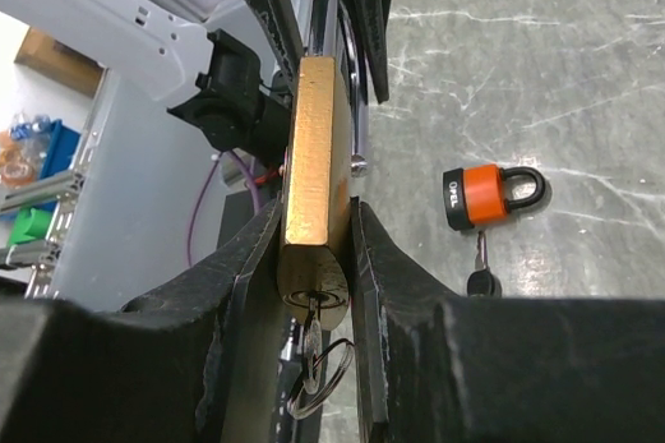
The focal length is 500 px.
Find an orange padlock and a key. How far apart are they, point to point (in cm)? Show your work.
Orange padlock: pixel (476, 202), depth ≈ 36.8 cm
Key: pixel (483, 285), depth ≈ 35.5 cm
Difference in the image plane ≈ 5.8 cm
Depth difference = 36.8 - 35.5 = 1.3 cm
Straight-line distance = √(difference in the image plane² + depth difference²) = √(5.8² + 1.3²) = 5.9 cm
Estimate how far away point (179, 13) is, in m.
0.776
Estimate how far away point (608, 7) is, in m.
0.393
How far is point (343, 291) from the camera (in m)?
0.120
